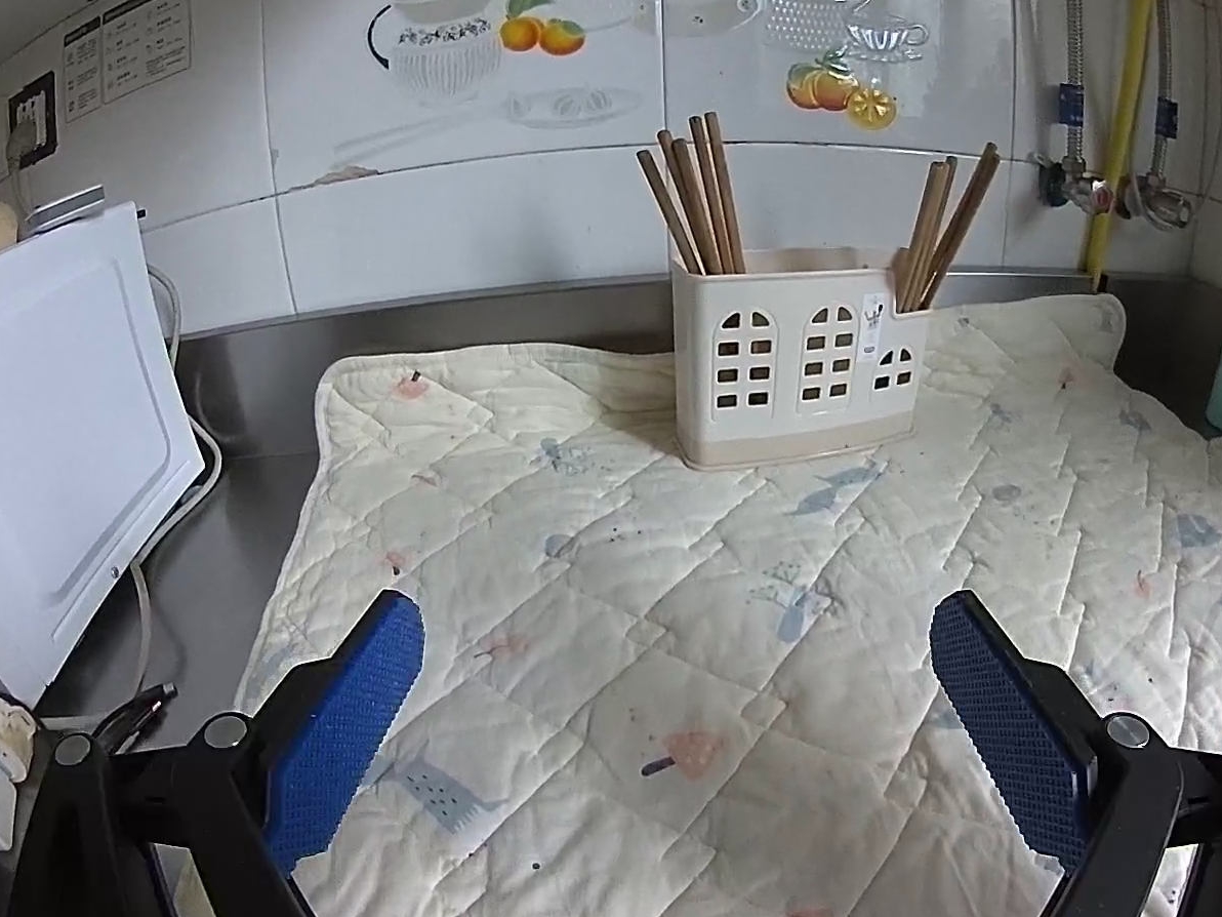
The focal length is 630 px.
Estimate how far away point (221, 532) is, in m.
0.399
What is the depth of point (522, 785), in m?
0.227
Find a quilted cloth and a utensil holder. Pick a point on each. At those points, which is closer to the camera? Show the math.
Quilted cloth: at (679, 811), depth: about 21.8 cm
Utensil holder: at (799, 358), depth: about 42.7 cm
Compare the depths: 21.8 < 42.7
Closer to the camera: quilted cloth
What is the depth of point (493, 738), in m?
0.249
